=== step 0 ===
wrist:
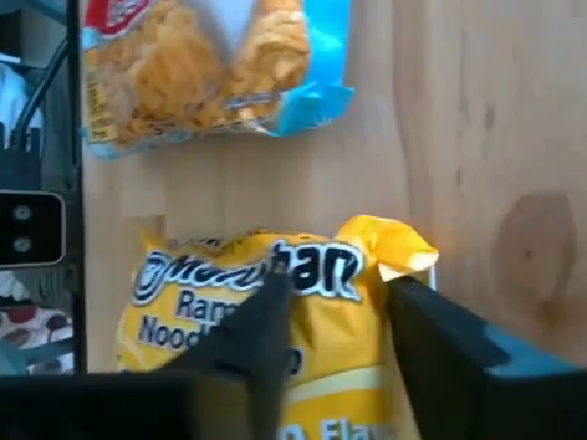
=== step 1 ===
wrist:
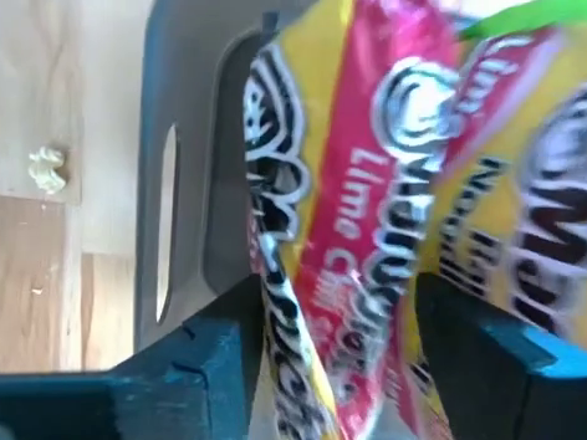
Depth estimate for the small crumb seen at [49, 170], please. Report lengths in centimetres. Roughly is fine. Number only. 16
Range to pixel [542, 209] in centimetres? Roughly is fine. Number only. 8
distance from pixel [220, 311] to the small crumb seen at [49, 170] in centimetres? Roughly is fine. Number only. 12
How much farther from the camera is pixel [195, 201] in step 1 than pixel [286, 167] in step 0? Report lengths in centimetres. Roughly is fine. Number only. 4
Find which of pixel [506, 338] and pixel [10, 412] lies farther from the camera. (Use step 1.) pixel [506, 338]
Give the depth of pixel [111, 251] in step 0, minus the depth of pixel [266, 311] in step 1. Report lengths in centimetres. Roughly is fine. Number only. 13
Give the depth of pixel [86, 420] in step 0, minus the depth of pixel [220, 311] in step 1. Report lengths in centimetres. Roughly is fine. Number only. -4
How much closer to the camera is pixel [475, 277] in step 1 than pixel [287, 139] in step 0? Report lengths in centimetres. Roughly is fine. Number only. 4
